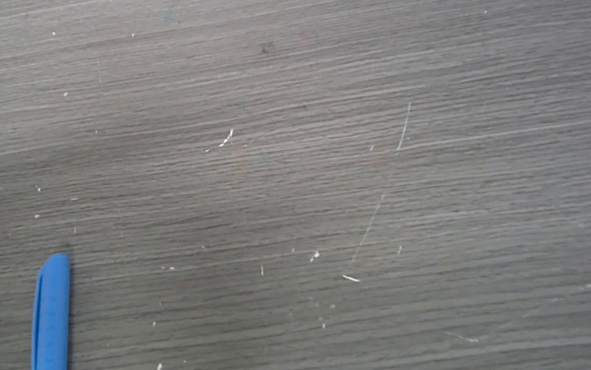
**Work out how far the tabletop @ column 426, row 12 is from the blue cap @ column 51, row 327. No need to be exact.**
about 263 millimeters

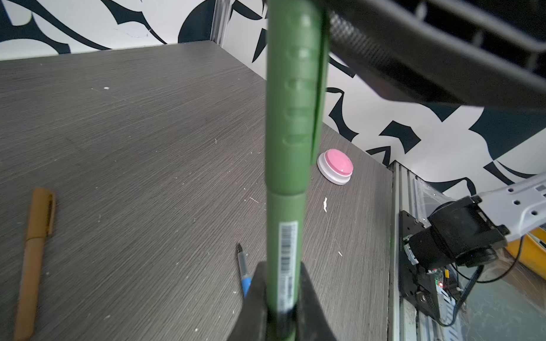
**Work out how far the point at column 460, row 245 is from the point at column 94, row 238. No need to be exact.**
about 498 millimeters

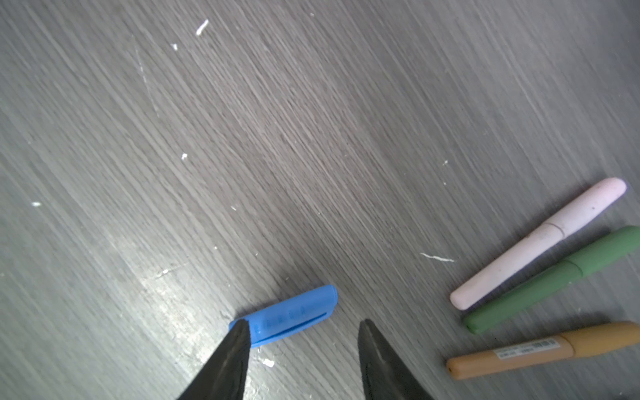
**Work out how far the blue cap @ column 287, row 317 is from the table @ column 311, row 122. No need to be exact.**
about 102 millimeters

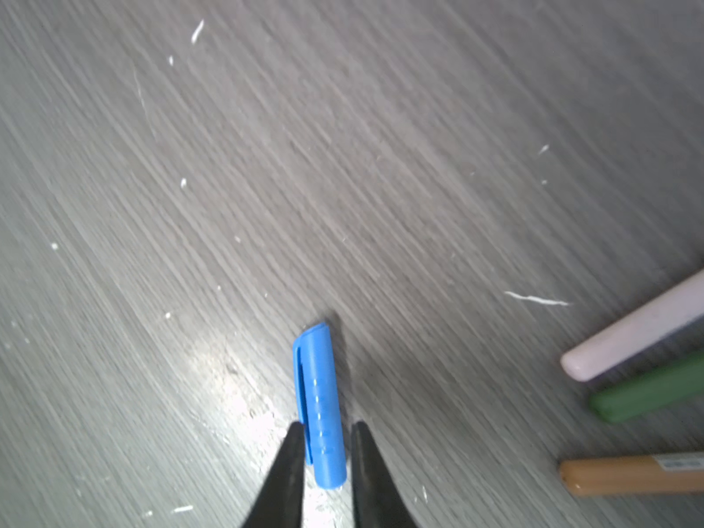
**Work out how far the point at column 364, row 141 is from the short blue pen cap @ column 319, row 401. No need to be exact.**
about 103 millimeters

